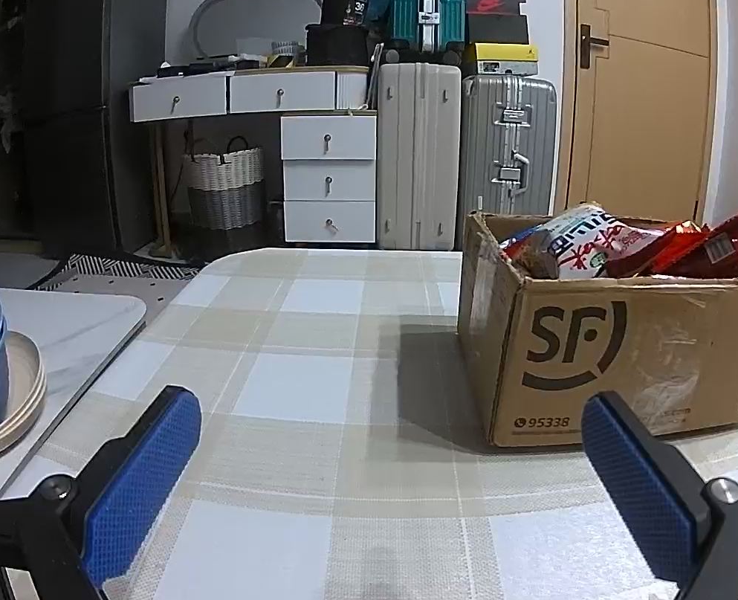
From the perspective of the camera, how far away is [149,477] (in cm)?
8.3

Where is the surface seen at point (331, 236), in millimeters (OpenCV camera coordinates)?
(-180, -297, 2143)

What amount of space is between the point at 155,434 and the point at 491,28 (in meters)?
2.245

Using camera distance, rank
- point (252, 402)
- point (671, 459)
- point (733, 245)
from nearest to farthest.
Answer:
point (671, 459) < point (733, 245) < point (252, 402)

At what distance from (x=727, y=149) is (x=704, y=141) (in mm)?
214

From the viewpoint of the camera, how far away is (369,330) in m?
0.472

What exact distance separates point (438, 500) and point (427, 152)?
1.851 m

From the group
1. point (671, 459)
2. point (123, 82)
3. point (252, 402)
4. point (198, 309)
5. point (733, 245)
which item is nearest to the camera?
point (671, 459)

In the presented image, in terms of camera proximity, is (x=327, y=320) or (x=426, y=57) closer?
(x=327, y=320)

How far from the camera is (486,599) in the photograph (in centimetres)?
19.8

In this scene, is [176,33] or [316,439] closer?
[316,439]

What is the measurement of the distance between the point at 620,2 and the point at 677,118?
0.857 meters

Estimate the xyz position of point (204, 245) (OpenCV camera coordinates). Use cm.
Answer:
(-81.5, -25.5, 214.1)

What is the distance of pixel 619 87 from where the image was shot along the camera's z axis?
2.290 m

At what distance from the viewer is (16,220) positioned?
209.5 cm

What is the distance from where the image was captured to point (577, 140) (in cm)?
246.1

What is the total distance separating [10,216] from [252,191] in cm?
159.0

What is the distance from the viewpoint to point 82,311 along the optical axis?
0.696 meters

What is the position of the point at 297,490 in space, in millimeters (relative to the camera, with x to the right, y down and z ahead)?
(-47, 124, 277)

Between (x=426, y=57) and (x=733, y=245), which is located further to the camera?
(x=426, y=57)

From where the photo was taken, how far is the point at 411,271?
611mm

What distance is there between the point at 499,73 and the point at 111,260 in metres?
2.055

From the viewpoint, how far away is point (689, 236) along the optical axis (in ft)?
0.888
